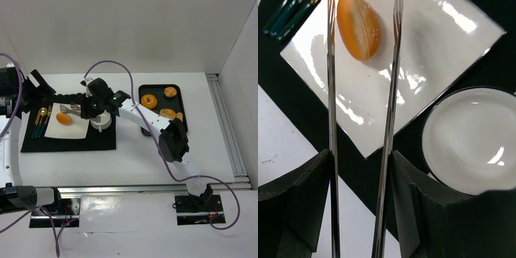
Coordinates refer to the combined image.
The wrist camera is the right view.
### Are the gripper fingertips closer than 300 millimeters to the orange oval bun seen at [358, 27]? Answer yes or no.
yes

